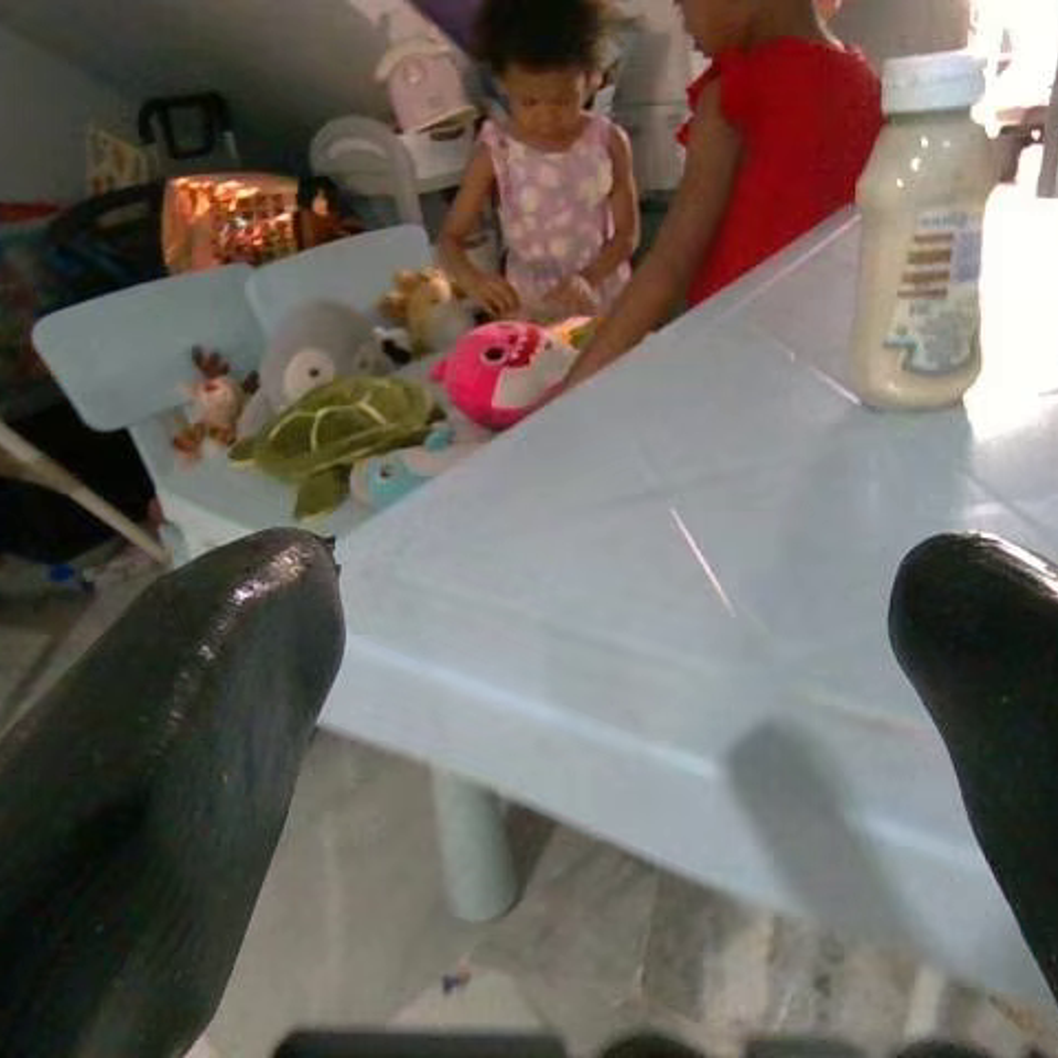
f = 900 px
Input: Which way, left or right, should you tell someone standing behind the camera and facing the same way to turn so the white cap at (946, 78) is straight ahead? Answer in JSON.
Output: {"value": "right"}
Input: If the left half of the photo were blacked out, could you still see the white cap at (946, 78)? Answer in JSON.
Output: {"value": "yes"}
